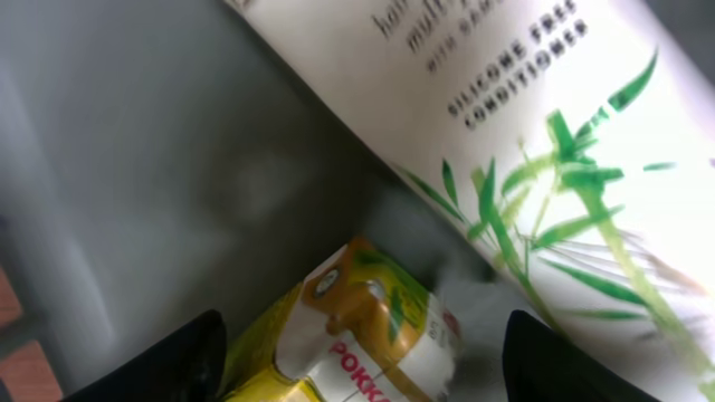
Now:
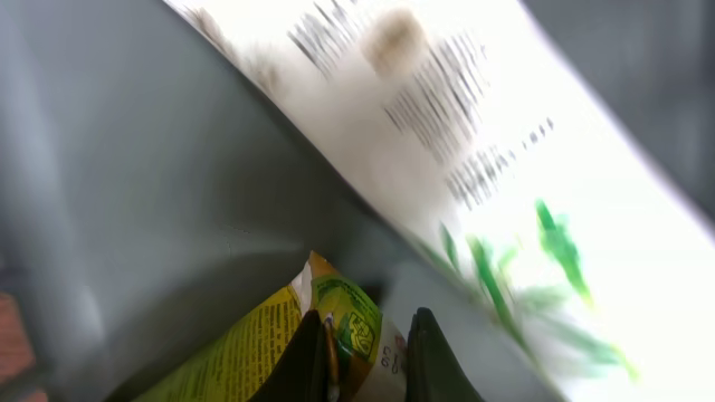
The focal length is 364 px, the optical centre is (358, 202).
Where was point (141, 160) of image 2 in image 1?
[109, 90]
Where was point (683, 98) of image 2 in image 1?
out of view
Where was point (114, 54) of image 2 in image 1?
out of view
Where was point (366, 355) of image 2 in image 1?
on the gripper
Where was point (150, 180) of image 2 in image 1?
[122, 113]
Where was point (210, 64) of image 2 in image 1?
out of view
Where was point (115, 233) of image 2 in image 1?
[92, 175]
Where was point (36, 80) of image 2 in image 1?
out of view
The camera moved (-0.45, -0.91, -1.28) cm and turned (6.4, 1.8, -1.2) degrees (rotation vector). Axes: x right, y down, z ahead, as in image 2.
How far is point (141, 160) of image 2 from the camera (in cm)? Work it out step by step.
Same point in image 1: (109, 90)
Lens distortion: small
Corrected for the turn = (109, 90) rotated by (-6.4, -1.8, 1.2) degrees = (101, 126)
Parallax in x = 101 − 141 = -40 px
Pixels from centre = 101 − 358 = -257 px
Depth = (focal length × move right − pixels from centre × move ahead) / parallax = (364 × (-0.45) − (-257) × (-1.28)) / (-40) = (-163.8 − 328.96) / (-40) = -492.76 / (-40) = 12.3 cm
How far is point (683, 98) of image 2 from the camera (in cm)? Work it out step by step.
Same point in image 1: out of view, so can't triangulate
Estimated depth ≈ 9.7 cm
